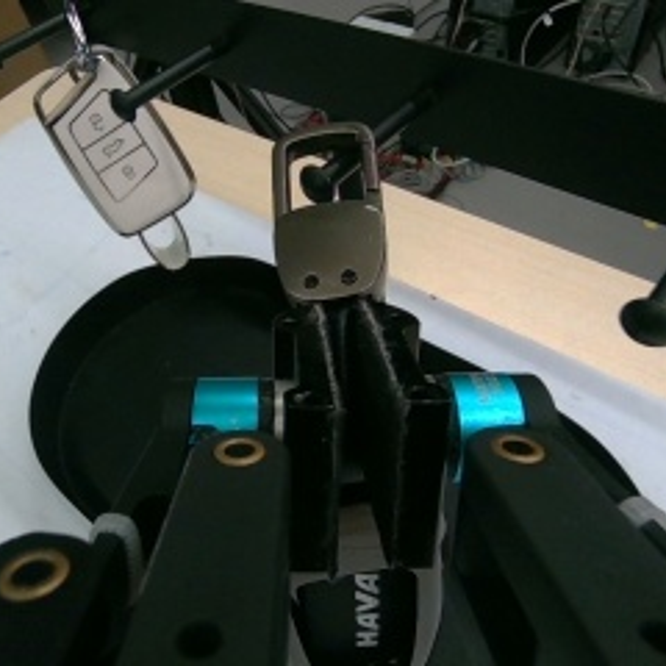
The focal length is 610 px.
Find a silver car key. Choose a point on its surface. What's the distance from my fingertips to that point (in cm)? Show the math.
Where the fingertips would meet: pixel (324, 367), depth: about 11.2 cm
Silver car key: pixel (123, 159), depth: about 22.5 cm
Ahead = object depth - fingertip depth = 22.5 - 11.2 = 11.3 cm
Right of the fingertips: about -6.6 cm
Down from the fingertips: about -7.1 cm
Straight-line distance = sqrt(ahead^2 + right^2 + down^2) = sqrt(11.3^2 + (-6.6)^2 + (-7.1)^2) = 14.9 cm
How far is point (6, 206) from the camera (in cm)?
44.7
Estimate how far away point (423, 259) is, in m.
0.372
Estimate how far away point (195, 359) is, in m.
0.332
